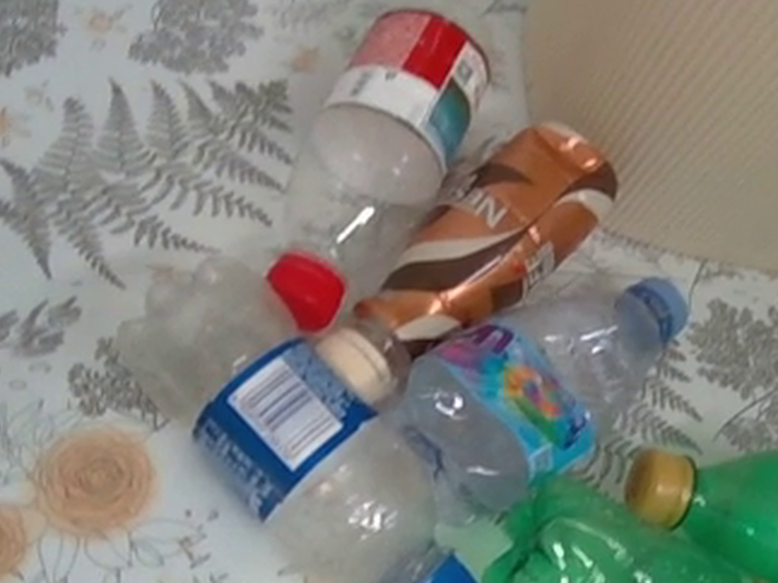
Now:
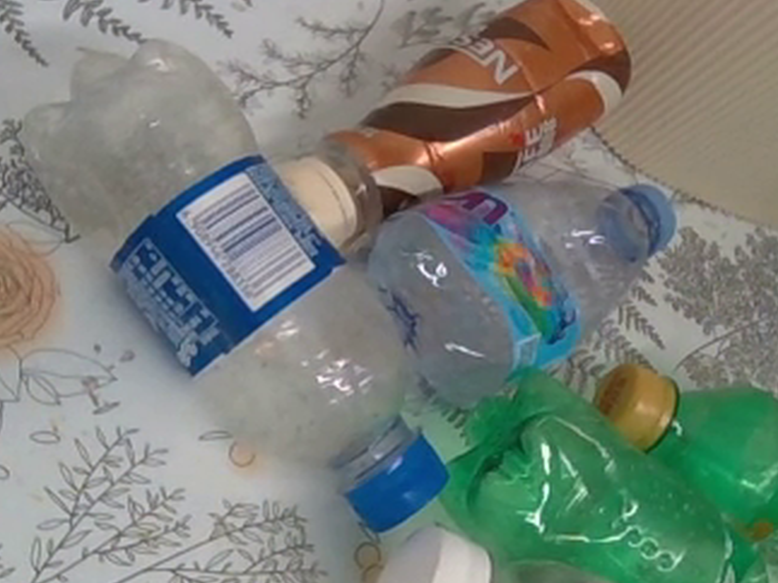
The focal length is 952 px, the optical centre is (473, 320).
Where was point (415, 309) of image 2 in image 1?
[438, 441]
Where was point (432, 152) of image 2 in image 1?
[443, 300]
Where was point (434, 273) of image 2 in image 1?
[451, 407]
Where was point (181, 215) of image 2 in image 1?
[231, 399]
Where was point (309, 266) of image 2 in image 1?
[338, 426]
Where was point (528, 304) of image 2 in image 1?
[537, 419]
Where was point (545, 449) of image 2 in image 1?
[558, 548]
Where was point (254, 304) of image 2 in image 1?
[292, 464]
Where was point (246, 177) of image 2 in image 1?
[282, 360]
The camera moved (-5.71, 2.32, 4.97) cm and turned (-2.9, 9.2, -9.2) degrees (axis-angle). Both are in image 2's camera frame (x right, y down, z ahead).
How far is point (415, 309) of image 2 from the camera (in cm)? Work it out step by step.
Same point in image 1: (438, 441)
Lens distortion: small
With the camera's turn undone = (438, 441) rotated by (2.9, -9.2, 9.2) degrees = (268, 375)
Parallax in x = 268 - 415 = -147 px
Pixels from centre = 268 - 473 = -205 px
Depth = (focal length * move right - pixels from centre * move ahead) / parallax = (952 * (-5.71) - (-205) * 4.97) / (-147) = (-5435.92 - (-1018.85)) / (-147) = -4417.07 / (-147) = 30.0 cm
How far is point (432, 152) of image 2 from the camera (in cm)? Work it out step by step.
Same point in image 1: (443, 300)
Lens distortion: small
With the camera's turn undone = (443, 300) rotated by (2.9, -9.2, 9.2) degrees = (296, 234)
Parallax in x = 296 - 432 = -136 px
Pixels from centre = 296 - 473 = -177 px
Depth = (focal length * move right - pixels from centre * move ahead) / parallax = (952 * (-5.71) - (-177) * 4.97) / (-136) = (-5435.92 - (-879.69)) / (-136) = -4556.23 / (-136) = 33.5 cm
